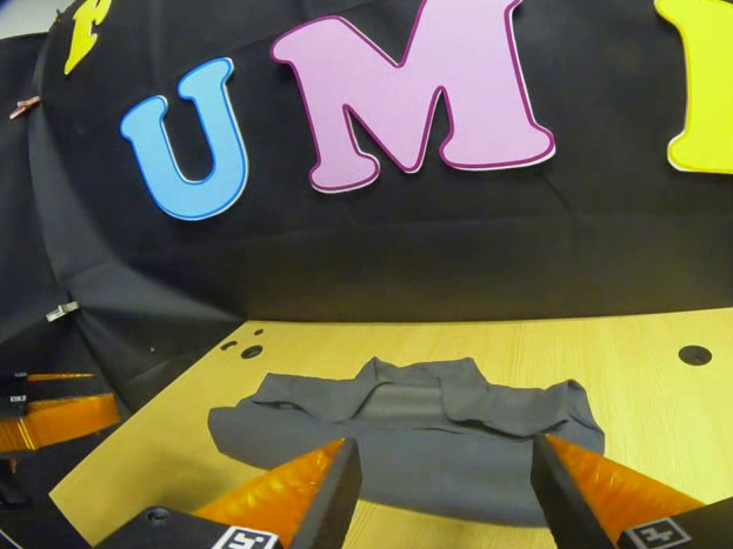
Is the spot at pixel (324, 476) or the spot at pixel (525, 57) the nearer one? spot at pixel (324, 476)
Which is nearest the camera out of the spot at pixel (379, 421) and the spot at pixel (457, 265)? spot at pixel (379, 421)
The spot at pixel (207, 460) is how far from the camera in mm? 478
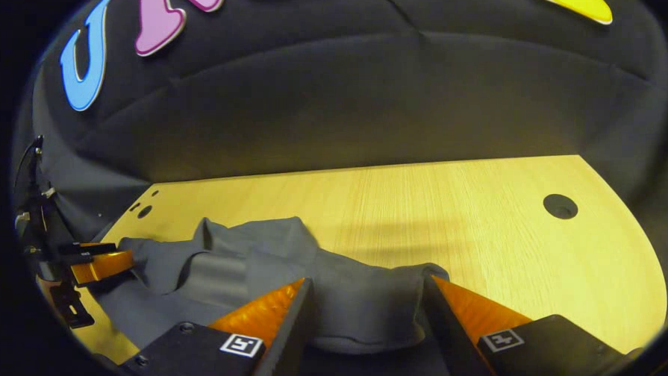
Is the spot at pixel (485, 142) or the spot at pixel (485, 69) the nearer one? spot at pixel (485, 69)
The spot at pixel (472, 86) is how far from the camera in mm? 234
